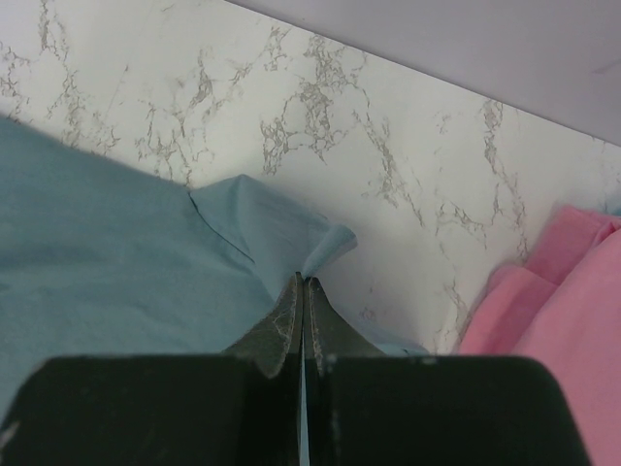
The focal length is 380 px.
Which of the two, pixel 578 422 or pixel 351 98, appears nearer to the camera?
pixel 578 422

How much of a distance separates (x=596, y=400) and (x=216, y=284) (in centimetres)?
29.7

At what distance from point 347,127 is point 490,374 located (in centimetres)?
32.3

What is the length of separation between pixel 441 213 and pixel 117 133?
29.3cm

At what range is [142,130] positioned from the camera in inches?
13.03

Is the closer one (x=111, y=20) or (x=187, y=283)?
(x=187, y=283)

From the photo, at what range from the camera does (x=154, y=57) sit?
336 millimetres

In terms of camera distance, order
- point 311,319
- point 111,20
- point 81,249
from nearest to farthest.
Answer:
point 311,319 < point 81,249 < point 111,20

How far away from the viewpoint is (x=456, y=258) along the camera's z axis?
331 mm

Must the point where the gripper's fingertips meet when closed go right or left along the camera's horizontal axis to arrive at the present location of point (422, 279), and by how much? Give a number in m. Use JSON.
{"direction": "right", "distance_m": 0.100}

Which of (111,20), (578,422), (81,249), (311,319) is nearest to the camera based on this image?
(311,319)

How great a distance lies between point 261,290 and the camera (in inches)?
12.48

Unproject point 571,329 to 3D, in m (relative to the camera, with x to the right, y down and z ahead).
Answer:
(0.192, 0.070, 0.273)

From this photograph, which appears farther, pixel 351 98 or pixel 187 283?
pixel 351 98

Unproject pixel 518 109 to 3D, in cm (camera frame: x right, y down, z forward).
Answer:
(19.2, -11.4, 34.4)

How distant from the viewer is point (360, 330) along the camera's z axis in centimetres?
31.8

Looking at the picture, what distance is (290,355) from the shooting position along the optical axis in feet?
0.25

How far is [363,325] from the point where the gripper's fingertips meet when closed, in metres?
0.19

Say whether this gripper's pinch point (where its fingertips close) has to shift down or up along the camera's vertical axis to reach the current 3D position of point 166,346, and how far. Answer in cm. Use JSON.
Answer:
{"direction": "down", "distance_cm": 7.1}

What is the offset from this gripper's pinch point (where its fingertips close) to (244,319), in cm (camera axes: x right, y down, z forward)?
(-5.2, 5.1, 16.6)

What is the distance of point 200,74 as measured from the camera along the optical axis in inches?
13.25

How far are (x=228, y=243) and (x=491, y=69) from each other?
0.26 m

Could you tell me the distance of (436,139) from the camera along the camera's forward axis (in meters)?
0.34

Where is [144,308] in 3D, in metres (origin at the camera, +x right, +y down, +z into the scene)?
(-0.135, 0.061, 0.311)

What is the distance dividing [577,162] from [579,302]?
14.2 centimetres

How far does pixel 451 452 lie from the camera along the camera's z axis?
0.095 feet

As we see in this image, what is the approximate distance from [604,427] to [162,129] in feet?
1.36
